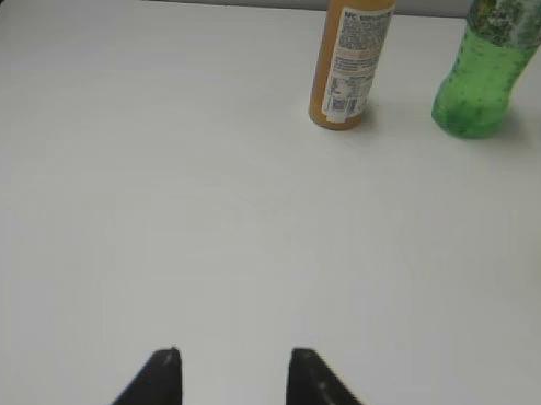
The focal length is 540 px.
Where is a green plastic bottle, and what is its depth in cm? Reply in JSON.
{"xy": [507, 30], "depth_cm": 40.9}
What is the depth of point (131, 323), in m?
0.362
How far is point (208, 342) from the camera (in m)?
0.355
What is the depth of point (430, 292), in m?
0.384
